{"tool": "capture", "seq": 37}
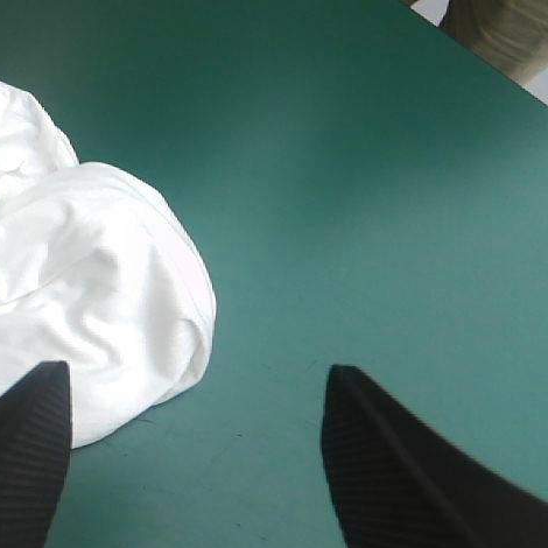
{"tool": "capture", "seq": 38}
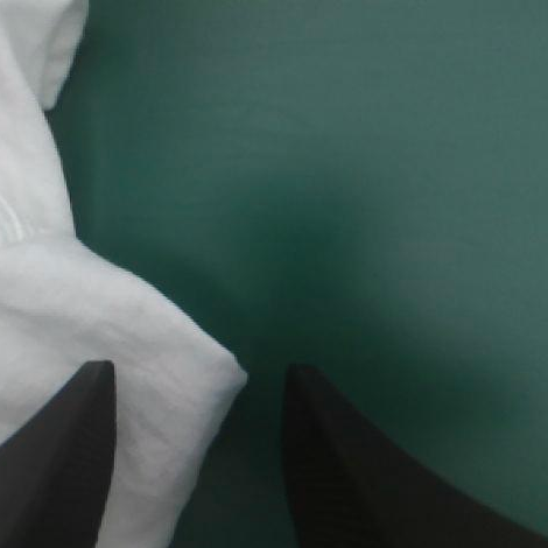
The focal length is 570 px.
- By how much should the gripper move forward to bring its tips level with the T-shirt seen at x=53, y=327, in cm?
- 0.8 cm
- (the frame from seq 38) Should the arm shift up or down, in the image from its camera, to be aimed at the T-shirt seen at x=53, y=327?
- up
